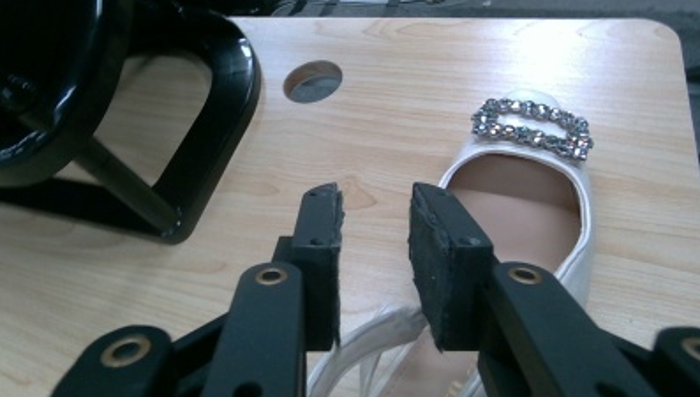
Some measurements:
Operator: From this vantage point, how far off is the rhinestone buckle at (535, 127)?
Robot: 7.5 inches
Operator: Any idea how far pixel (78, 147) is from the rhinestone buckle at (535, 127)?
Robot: 8.7 inches
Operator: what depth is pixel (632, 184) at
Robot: 8.3 inches
